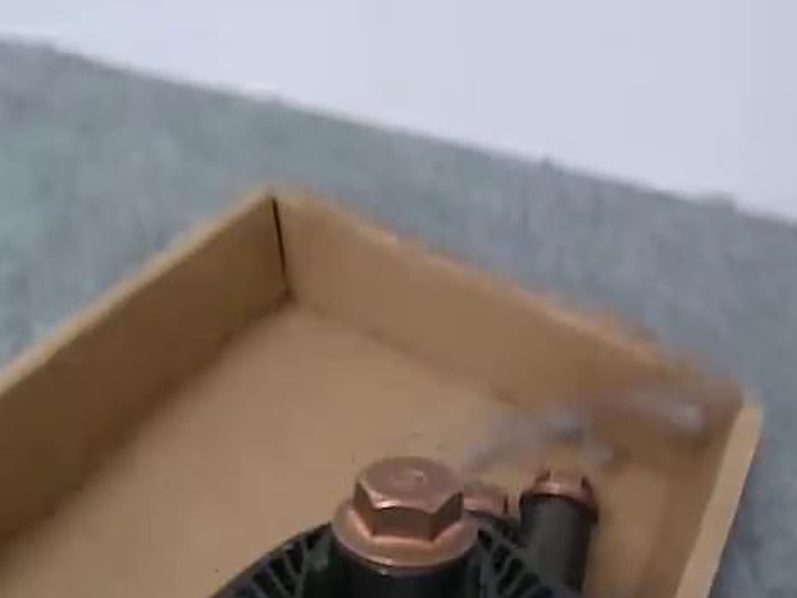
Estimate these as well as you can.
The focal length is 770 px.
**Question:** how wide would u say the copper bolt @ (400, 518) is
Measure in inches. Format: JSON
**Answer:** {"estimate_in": 0.7}

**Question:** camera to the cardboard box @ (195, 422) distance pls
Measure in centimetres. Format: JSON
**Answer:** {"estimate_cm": 22.0}

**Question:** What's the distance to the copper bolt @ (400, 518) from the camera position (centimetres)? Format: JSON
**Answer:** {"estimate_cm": 11.3}

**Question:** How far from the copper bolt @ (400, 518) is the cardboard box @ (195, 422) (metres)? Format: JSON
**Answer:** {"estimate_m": 0.126}

